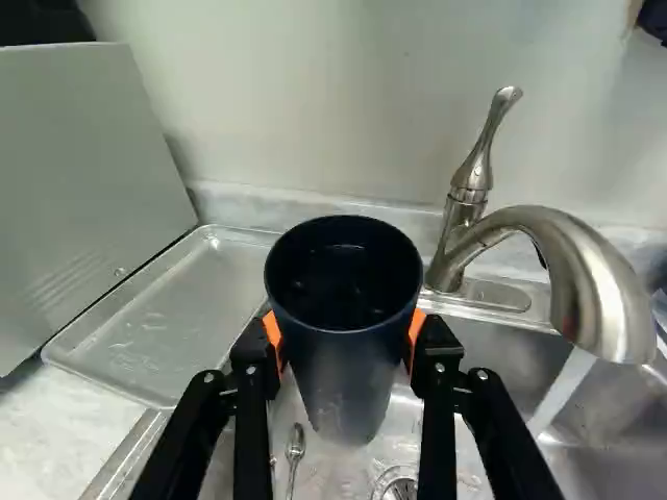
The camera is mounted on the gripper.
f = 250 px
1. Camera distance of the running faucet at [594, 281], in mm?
approximately 142 millimetres
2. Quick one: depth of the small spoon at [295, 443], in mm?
approximately 412 millimetres
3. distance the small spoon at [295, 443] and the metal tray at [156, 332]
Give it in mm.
approximately 279 millimetres
